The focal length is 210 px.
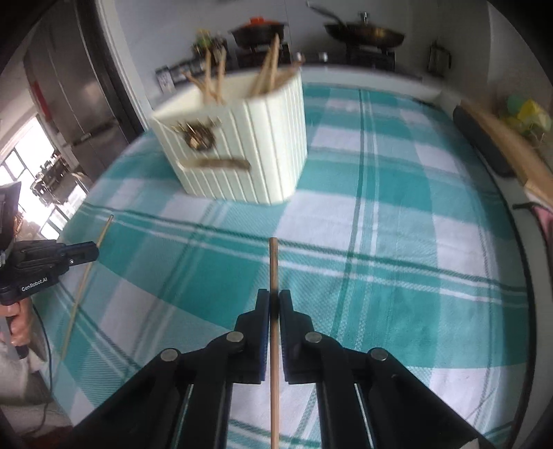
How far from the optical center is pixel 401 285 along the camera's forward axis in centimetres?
16.6

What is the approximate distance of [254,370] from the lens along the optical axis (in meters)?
0.059

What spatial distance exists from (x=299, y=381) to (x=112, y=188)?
485 mm

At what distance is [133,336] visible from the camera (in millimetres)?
172

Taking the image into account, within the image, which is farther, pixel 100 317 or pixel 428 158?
pixel 428 158

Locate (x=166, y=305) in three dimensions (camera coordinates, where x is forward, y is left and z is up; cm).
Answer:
(19.1, 10.9, -6.8)

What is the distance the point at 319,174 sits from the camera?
26.4 centimetres

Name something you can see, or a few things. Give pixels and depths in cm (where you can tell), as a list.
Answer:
- darker wooden chopstick (272, 266)
- holder (238, 145): 18.2 cm
- fridge (72, 90)
- wooden board (508, 145)

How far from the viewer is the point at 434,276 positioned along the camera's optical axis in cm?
16.2

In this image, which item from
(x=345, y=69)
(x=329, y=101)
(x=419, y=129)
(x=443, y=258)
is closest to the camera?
(x=443, y=258)

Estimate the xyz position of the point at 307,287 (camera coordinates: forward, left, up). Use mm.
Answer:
(183, -31, -43)

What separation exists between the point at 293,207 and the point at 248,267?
0.086m

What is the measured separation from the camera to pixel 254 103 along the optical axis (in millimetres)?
144

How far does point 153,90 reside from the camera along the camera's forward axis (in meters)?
0.615

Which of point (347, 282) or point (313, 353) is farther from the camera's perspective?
point (347, 282)

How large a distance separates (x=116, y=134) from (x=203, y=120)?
0.981 meters

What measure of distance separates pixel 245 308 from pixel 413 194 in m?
0.238

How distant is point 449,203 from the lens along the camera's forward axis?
0.205m
